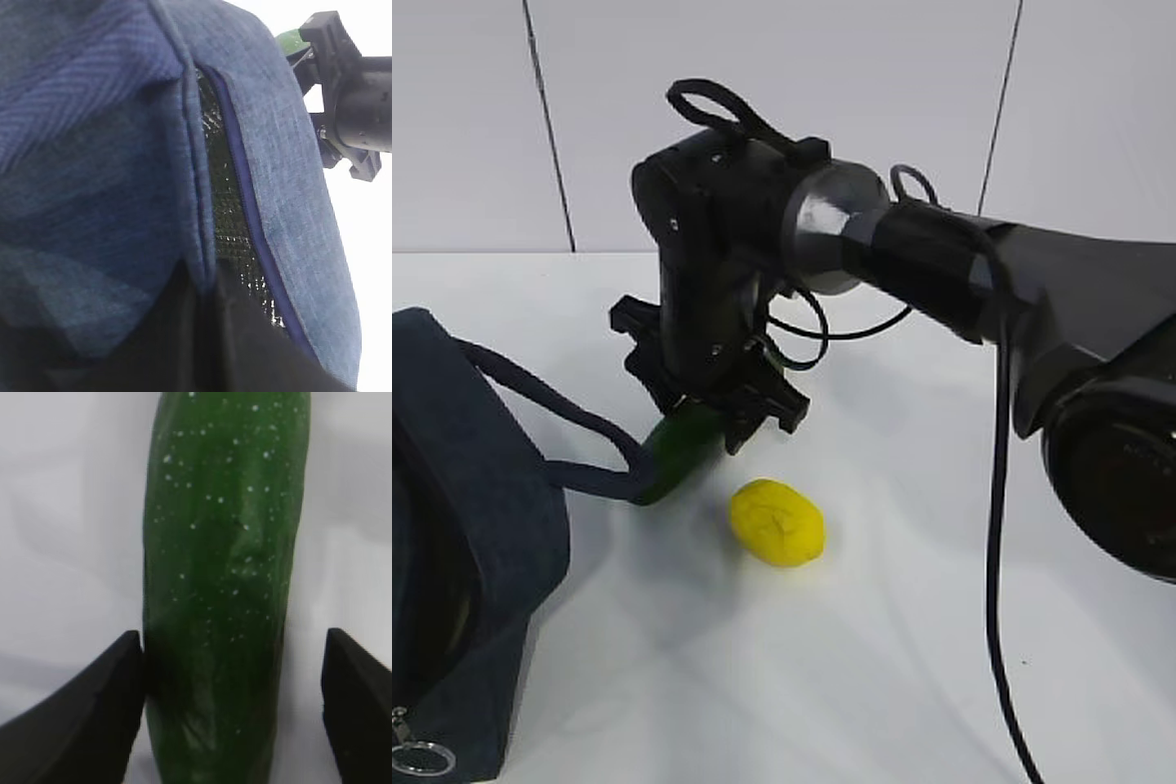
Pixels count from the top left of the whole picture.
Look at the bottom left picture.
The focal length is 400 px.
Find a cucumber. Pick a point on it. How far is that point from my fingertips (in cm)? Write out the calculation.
Where the fingertips would meet: pixel (231, 657), depth ≈ 12.1 cm
Cucumber: pixel (221, 580), depth ≈ 10.1 cm
Forward = object depth − fingertip depth = 10.1 − 12.1 = -2.0 cm
Right of the fingertips ≈ -0.2 cm
Down from the fingertips ≈ -2.4 cm
Distance = √(forward² + right² + down²) = √((-2.0)² + (-0.2)² + (-2.4)²) = 3.1 cm
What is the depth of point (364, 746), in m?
0.086
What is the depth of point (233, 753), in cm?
11.7
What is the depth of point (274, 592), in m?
0.109
